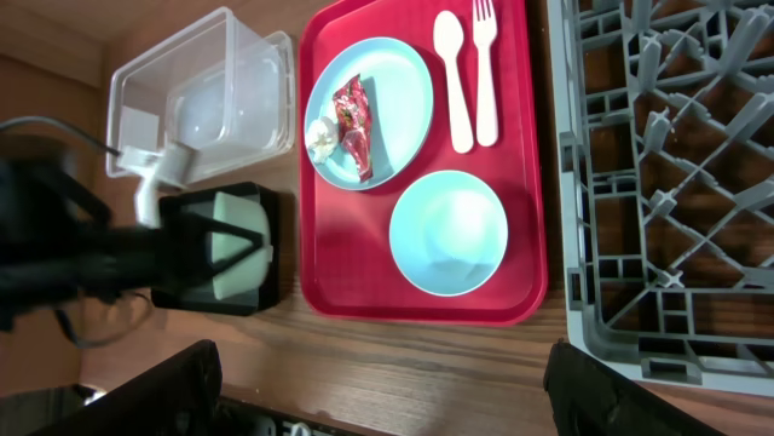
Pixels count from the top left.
How should I move, left or right, to get my gripper in line with the red wrapper at pixel (x=351, y=98)? -> Left.
How should I move, left or right, to get my gripper in line with the spoon at pixel (x=448, y=29)? -> Right.
How should I move, left or right, to get my gripper in line with the fork at pixel (x=485, y=22)? -> Right.
Compute the distance along the gripper's forward axis from the finger tips to the red wrapper at pixel (x=351, y=98). Measure in centimetres. -> 43.3 centimetres.
